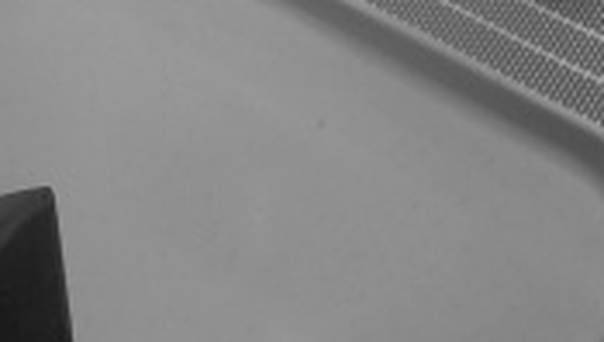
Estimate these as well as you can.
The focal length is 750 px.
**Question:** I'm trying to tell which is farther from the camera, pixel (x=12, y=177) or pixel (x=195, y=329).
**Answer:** Pixel (x=12, y=177) is the more distant one.

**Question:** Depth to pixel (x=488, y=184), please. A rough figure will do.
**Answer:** About 0.18 metres from the camera.

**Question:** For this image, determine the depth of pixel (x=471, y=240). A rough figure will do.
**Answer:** It's 0.18 metres away.

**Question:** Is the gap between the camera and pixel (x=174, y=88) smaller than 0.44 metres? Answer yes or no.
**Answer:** yes

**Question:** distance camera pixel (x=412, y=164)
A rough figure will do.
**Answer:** 0.19 metres, roughly.

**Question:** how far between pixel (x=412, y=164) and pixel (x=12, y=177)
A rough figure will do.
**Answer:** Somewhere around 0.11 metres.

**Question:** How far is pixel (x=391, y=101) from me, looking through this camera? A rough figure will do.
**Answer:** 0.20 metres, roughly.

